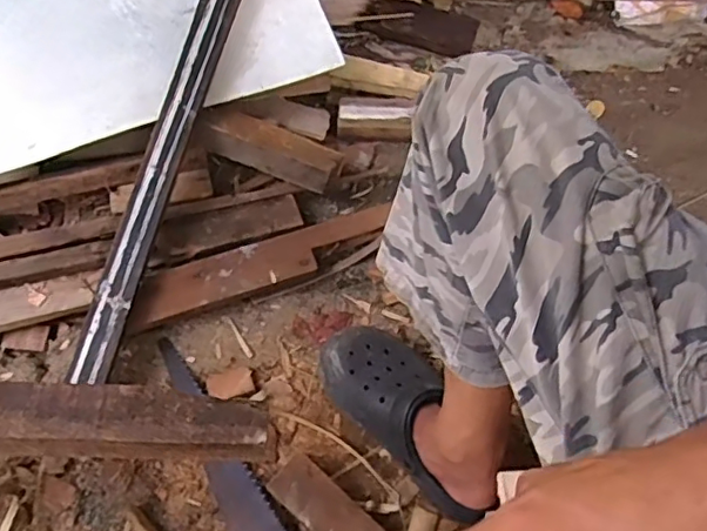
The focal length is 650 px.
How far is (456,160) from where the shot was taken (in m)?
0.492

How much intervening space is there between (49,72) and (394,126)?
1.631 feet

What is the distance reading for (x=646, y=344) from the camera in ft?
1.488

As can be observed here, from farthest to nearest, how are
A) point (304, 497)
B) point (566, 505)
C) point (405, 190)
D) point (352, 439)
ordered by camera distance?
point (352, 439), point (304, 497), point (405, 190), point (566, 505)

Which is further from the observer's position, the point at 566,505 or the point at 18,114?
the point at 18,114

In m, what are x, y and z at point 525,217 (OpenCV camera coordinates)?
(0.124, -0.035, 0.477)

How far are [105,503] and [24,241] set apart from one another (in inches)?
13.93

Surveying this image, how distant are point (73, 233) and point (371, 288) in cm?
41.1

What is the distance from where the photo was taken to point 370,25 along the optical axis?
3.605ft

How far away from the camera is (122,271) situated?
80.0 cm

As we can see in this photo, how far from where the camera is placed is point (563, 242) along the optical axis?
0.474 metres

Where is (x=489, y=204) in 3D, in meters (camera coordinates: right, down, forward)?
(0.100, -0.045, 0.487)

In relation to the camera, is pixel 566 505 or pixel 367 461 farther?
pixel 367 461

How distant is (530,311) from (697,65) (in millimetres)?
953

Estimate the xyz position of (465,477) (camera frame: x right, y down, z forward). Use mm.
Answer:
(122, 231, 722)

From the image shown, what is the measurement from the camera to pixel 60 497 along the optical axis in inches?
31.16

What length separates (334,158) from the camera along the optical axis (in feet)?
2.980

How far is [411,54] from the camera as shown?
112.3 cm

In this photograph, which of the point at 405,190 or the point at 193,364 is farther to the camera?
the point at 193,364

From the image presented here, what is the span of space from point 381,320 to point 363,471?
0.660 feet

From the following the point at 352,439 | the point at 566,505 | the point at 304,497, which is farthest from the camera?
the point at 352,439

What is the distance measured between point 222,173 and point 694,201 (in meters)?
0.749

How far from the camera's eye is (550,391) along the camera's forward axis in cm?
50.6
